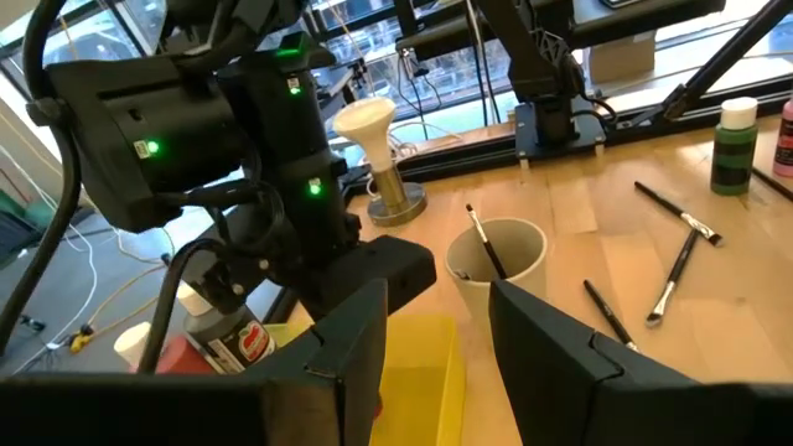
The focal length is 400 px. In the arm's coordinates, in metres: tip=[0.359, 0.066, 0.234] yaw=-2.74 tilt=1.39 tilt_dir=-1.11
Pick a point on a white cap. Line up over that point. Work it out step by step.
White cap: at (739, 109)
Going straight down, the gripper lands: below the image
Gap right in the image ≈ 0.297 m
Gap up in the image ≈ 0.312 m
Image right, in the arm's axes = (cos(yaw), sin(yaw)) = (cos(-2.74), sin(-2.74)) = (-0.920, -0.391)
Image up, in the arm's axes = (-sin(yaw), cos(yaw)) = (0.391, -0.920)
Move = gap right · image right + gap up · image up = 0.297 · (-0.920, -0.391) + 0.312 · (0.391, -0.920) = (-0.151, -0.403) m
Goal = tip + move = (0.359, 0.066) + (-0.151, -0.403) = (0.208, -0.337) m
Distance to move = √((-0.151)² + (-0.403)²) = 0.430 m
Lined up to begin with (within 0.02 m)? 0.430 ≥ 0.02, so no
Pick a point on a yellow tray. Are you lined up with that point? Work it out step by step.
Yellow tray: at (423, 384)
Going straight down, the gripper lands: below the image
Gap right in the image ≈ -0.065 m
Gap up in the image ≈ 0.160 m
Image right, in the arm's axes = (cos(yaw), sin(yaw)) = (cos(-2.74), sin(-2.74)) = (-0.920, -0.391)
Image up, in the arm's axes = (-sin(yaw), cos(yaw)) = (0.391, -0.920)
Move = gap right · image right + gap up · image up = -0.065 · (-0.920, -0.391) + 0.160 · (0.391, -0.920) = (0.122, -0.122) m
Goal = tip + move = (0.359, 0.066) + (0.122, -0.122) = (0.481, -0.056) m
Distance to move = √(0.122² + (-0.122)²) = 0.173 m
Lined up (within 0.02 m)? 0.173 ≥ 0.02, so no
